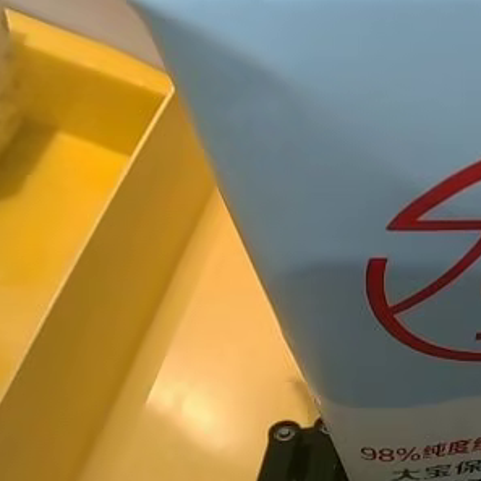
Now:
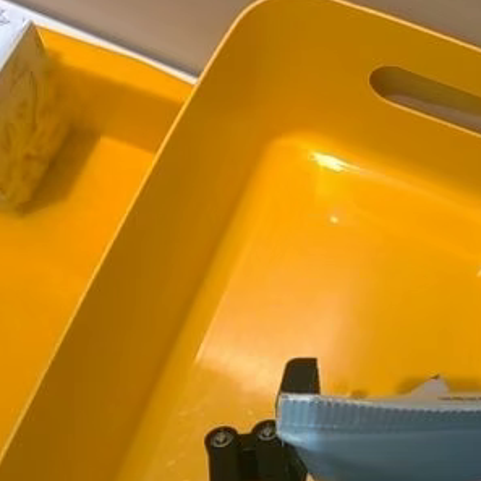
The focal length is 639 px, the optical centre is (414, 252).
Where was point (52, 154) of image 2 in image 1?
[3, 148]
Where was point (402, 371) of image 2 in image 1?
hidden
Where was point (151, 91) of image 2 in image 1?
[125, 80]
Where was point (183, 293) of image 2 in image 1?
[151, 296]
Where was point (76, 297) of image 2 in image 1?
[27, 300]
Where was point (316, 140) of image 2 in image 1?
hidden
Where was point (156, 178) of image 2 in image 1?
[142, 162]
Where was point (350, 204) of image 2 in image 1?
hidden
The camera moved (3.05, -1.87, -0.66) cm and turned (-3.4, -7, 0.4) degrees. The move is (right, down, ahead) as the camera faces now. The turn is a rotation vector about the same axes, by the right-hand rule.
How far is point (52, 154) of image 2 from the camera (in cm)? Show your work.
Same point in image 1: (3, 148)
Lens distortion: too large to triangulate
Depth ≈ 35.9 cm
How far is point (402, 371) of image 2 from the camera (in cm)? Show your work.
Same point in image 1: hidden, so can't triangulate
Depth ≈ 36.3 cm
